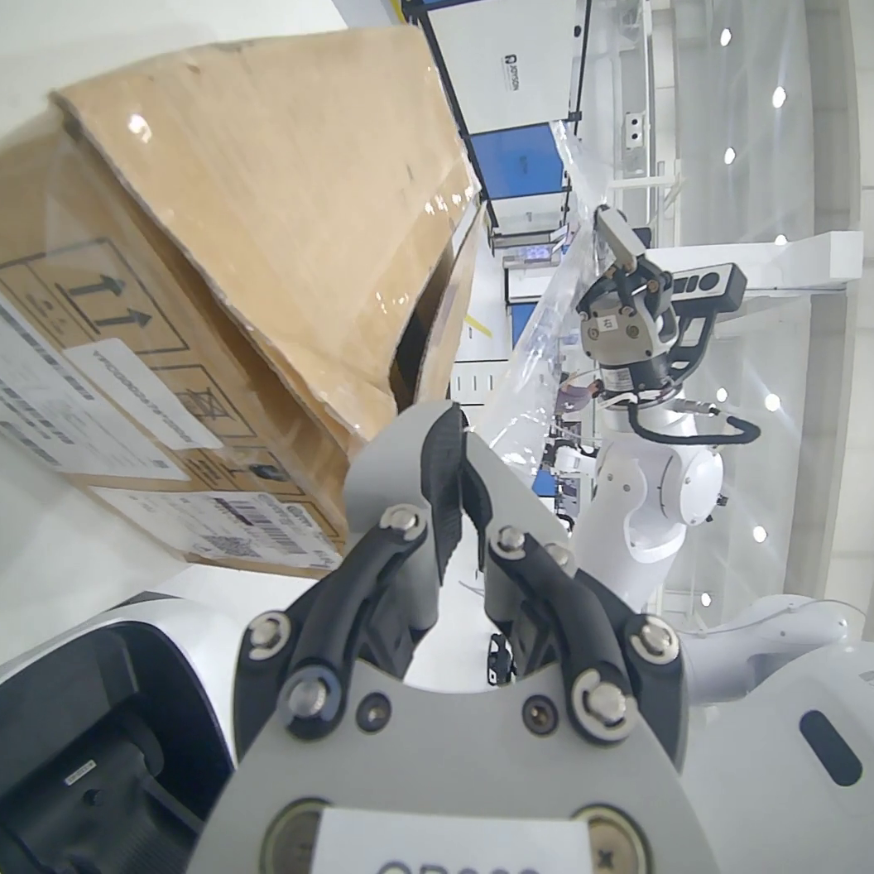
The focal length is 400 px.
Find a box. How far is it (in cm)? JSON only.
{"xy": [210, 271], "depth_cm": 9.5}
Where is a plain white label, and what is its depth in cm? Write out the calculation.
Location: (111, 365)
Edges: (90, 344), (197, 448)
Span in pixels = √((197 - 90)² + (448 - 344)²) = 149 px
Real span ≈ 4.8 cm
Depth = focal length × real span / span in pixels = 400 × 4.8 / 149 = 12.9 cm
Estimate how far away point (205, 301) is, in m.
0.10
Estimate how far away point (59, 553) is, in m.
0.20
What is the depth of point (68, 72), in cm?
18.9
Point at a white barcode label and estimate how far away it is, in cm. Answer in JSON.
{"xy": [247, 526], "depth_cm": 19.8}
